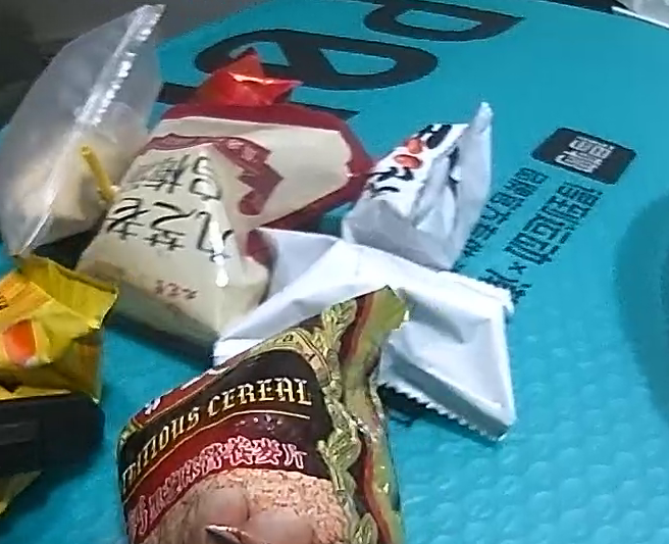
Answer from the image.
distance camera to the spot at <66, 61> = 19.7cm
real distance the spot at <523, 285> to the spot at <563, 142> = 10.5cm
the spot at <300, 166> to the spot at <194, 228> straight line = 4.0cm
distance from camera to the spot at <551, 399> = 15.8cm
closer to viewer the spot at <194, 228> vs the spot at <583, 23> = the spot at <194, 228>
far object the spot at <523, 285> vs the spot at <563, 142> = the spot at <563, 142>
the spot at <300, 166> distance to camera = 18.8cm
